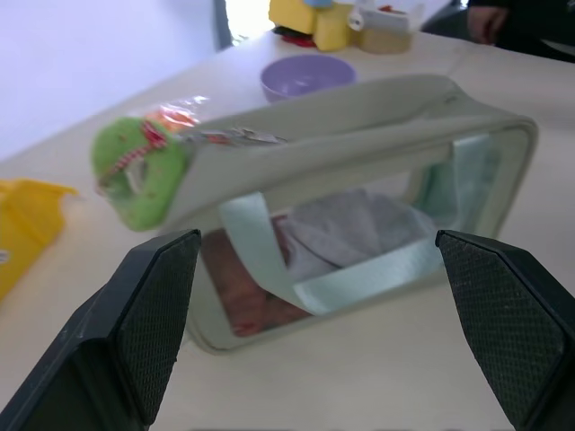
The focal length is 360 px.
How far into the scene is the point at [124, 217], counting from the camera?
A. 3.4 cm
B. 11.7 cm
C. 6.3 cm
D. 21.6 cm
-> D
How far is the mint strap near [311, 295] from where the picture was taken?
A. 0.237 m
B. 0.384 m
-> A
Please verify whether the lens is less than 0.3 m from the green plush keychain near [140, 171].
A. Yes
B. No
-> A
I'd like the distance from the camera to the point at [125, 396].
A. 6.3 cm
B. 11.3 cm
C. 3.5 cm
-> A
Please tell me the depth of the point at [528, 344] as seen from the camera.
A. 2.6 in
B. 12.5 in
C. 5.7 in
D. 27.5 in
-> A
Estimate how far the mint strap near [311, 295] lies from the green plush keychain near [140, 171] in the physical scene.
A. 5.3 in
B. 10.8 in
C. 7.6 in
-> A
